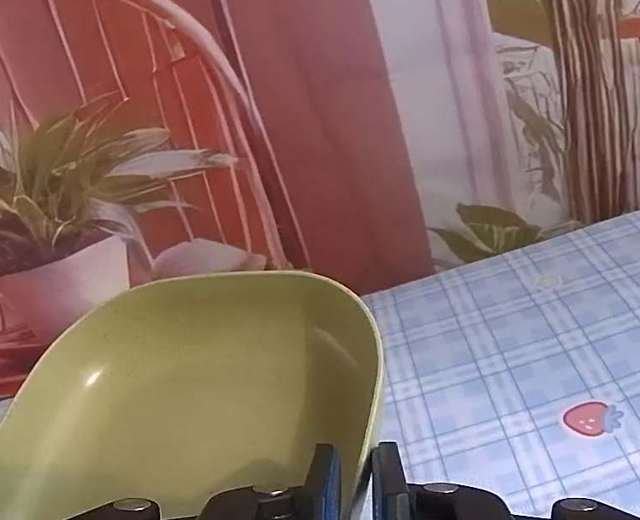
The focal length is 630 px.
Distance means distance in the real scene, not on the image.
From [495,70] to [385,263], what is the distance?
0.21 m

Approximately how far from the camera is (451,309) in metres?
0.43

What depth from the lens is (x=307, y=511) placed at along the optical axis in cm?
9.8

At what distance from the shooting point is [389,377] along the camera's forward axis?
1.269ft

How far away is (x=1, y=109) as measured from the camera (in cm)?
48.8

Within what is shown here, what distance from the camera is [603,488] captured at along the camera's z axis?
0.875 ft

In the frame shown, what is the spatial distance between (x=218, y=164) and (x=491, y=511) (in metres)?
0.48

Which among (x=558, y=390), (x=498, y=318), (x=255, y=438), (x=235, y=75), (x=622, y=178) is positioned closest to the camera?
(x=255, y=438)

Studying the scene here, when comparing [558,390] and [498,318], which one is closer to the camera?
[558,390]

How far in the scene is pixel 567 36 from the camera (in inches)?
19.71

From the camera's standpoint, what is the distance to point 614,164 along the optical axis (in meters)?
0.56

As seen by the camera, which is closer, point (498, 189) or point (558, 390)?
point (558, 390)

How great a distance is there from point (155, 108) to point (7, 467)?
37.7 cm

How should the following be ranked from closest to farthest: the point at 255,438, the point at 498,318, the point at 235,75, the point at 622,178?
the point at 255,438 → the point at 498,318 → the point at 235,75 → the point at 622,178

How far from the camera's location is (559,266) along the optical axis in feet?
1.42

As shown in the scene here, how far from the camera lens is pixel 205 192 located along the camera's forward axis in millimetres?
553

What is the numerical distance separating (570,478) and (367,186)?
346 millimetres

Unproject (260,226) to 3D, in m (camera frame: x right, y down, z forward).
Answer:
(-0.055, -0.030, 0.579)

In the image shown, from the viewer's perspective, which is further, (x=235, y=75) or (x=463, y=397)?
(x=235, y=75)

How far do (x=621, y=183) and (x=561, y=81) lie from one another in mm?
129

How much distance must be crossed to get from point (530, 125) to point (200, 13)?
30.2 cm

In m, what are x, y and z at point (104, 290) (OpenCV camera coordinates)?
(-0.204, 0.027, 0.579)

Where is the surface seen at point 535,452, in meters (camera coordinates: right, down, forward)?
(0.109, 0.097, 0.299)
